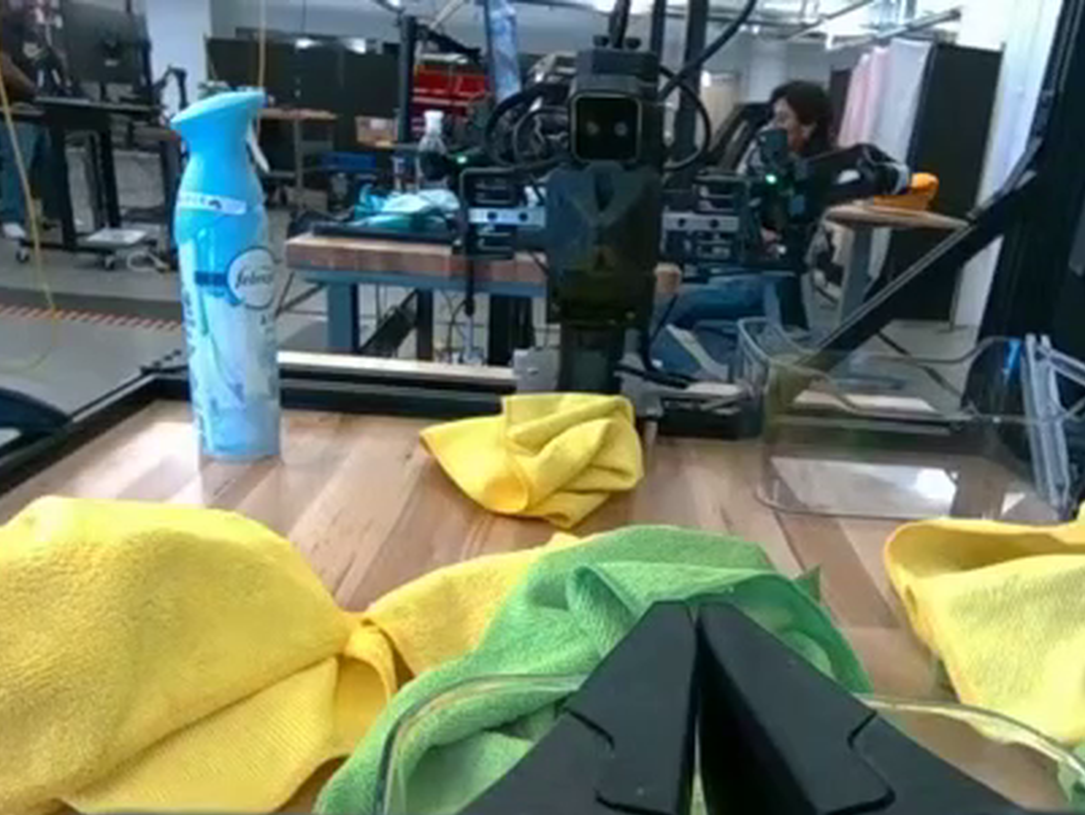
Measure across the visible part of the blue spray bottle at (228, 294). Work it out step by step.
Actual size ≈ 23.9 cm
Endpoints: (213, 98), (242, 460)
Apparent size = √((242 − 213)² + (460 − 98)²) = 363 px
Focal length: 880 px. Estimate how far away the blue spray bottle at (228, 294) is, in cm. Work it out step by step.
Depth = focal length × actual size ÷ apparent size = 880 × 23.9 ÷ 363 = 57.9 cm
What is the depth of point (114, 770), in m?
0.31
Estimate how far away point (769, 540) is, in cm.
57.9
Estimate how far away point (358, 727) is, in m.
0.35
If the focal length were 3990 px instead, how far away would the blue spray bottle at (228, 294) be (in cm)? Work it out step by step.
Depth = focal length × actual size ÷ apparent size = 3990 × 23.9 ÷ 363 = 262.7 cm
